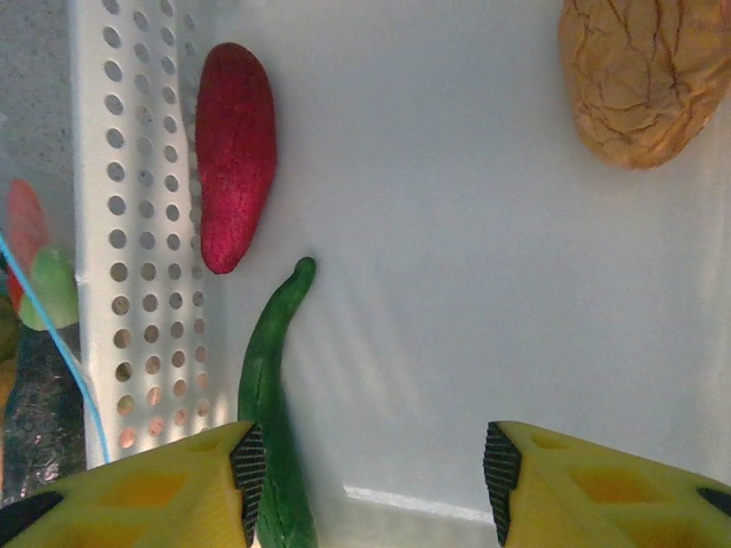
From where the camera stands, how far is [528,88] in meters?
0.19

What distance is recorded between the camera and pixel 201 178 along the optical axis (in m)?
0.22

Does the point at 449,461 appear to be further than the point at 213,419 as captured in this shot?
No

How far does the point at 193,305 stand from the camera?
9.21 inches

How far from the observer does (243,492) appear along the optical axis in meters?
0.08

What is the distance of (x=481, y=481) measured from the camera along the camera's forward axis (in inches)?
8.12

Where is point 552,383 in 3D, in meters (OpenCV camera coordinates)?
(0.080, 0.045, 0.194)

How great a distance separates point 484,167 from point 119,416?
0.20 meters

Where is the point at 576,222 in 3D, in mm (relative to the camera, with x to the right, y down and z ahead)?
(88, -24, 188)

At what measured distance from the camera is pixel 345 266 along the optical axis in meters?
0.23

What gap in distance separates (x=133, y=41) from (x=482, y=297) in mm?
198

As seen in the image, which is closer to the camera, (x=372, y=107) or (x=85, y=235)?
(x=85, y=235)

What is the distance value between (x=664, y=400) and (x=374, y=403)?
0.13m

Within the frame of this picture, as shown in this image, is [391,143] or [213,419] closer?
[391,143]

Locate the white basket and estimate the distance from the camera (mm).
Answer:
[114, 230], 193 mm

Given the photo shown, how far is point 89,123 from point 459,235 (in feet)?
0.54

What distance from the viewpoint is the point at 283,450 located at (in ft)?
0.74

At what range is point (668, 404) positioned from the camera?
0.583 ft
